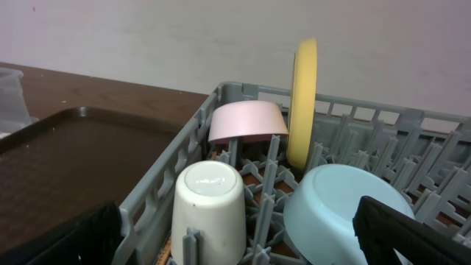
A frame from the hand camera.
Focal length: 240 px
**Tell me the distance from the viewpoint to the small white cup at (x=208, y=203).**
0.183 meters

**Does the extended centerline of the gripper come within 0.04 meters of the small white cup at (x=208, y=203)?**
no

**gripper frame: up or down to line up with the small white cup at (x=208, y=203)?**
down

